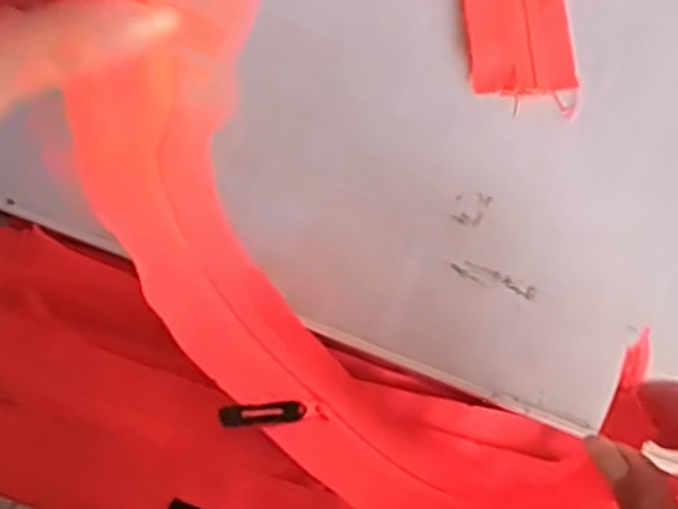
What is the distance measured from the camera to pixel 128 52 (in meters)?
0.26

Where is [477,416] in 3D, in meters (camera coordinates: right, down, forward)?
(0.083, 0.096, 0.485)

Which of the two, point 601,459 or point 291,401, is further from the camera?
point 291,401

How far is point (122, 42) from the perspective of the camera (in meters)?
0.25

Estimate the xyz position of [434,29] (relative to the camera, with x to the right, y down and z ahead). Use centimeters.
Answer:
(6.1, -14.2, 51.0)

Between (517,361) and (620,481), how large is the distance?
157 mm

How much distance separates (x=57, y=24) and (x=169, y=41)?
0.03 m

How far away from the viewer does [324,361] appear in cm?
48.0

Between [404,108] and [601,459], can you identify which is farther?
[404,108]

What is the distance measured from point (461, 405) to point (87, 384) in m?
0.22

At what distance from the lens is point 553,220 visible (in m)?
0.48

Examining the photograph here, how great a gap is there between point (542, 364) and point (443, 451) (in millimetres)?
77

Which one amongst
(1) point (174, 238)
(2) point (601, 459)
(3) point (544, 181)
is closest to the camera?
(2) point (601, 459)

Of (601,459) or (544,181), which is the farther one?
(544,181)

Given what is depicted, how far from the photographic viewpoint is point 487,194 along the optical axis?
48.1 centimetres

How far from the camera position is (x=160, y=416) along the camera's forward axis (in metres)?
0.48

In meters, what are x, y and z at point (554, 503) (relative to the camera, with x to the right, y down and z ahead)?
(0.121, 0.139, 0.455)

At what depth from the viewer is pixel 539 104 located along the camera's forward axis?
49.0 centimetres

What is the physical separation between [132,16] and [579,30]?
33.9 cm

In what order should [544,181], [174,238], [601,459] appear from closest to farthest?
[601,459], [174,238], [544,181]

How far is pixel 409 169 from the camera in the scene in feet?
1.61

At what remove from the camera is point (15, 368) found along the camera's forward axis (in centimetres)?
53.9

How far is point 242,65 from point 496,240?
192 mm
